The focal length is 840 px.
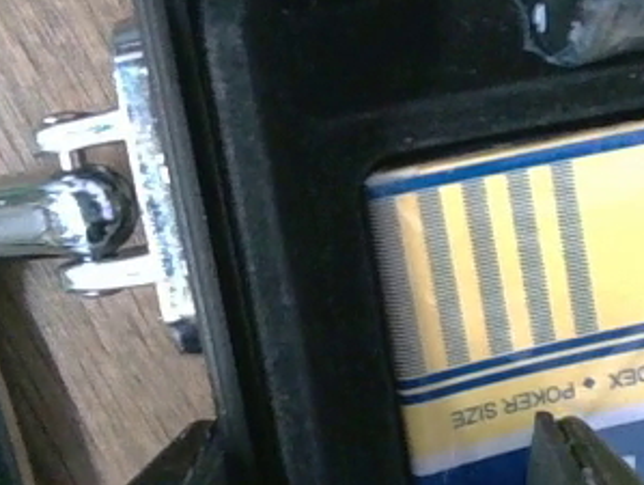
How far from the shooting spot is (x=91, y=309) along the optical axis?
4.61 inches

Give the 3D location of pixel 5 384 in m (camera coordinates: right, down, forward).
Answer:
(-0.042, 0.019, 0.118)

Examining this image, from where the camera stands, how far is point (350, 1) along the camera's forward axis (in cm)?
9.8

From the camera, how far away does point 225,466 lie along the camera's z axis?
8.4 cm

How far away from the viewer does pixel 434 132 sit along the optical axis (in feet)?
0.301

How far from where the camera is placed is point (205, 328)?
82 mm

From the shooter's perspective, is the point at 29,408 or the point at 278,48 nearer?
the point at 278,48

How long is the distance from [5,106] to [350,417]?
0.201 ft

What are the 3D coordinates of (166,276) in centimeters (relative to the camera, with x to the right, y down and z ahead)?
(-1.6, 0.3, 8.8)

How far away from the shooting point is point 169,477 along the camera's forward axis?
0.078m

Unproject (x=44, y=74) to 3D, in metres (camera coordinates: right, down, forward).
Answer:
(-0.037, -0.022, 0.112)

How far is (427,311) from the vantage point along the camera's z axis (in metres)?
0.093

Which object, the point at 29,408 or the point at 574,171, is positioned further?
the point at 29,408

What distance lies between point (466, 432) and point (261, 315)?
0.031 meters

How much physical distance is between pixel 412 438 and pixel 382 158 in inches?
1.23

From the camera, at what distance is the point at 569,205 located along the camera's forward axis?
9.2 centimetres

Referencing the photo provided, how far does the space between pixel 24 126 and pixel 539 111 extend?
2.63 inches

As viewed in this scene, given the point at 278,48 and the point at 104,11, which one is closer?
the point at 278,48

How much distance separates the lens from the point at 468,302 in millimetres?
93

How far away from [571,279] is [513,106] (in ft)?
0.067
